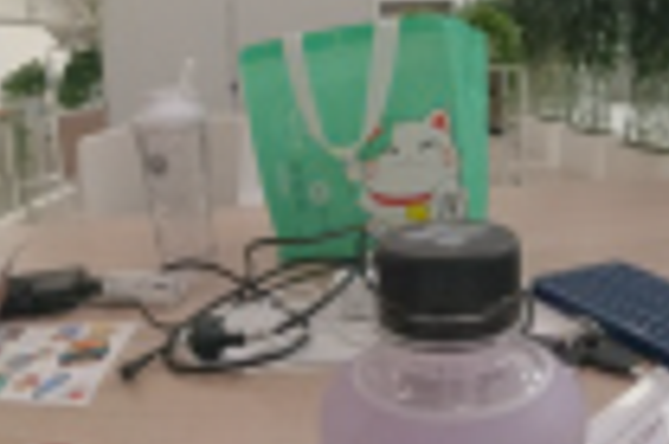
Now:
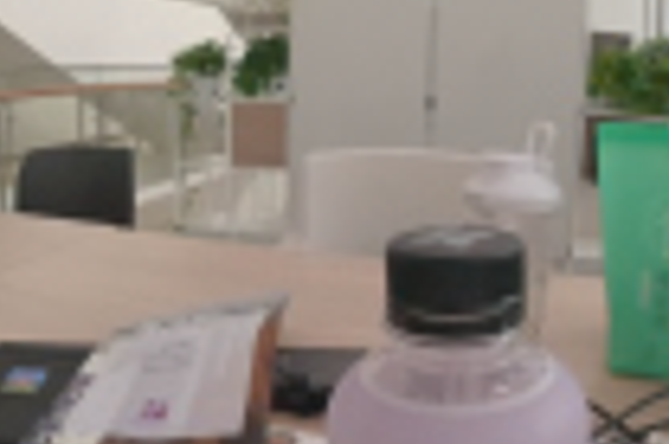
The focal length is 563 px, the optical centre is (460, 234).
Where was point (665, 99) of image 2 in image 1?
hidden
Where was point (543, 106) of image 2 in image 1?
hidden
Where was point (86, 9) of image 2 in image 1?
out of view
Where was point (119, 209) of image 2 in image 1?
out of view
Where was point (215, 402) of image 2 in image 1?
out of view
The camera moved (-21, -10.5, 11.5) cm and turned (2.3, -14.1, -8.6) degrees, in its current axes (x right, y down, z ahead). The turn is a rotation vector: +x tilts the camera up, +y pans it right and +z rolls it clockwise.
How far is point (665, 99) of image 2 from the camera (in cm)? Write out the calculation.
In image 1: hidden, so can't triangulate
Depth by eye ≈ 275.3 cm
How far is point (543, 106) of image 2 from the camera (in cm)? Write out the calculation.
In image 1: hidden, so can't triangulate
Depth by eye ≈ 271.6 cm
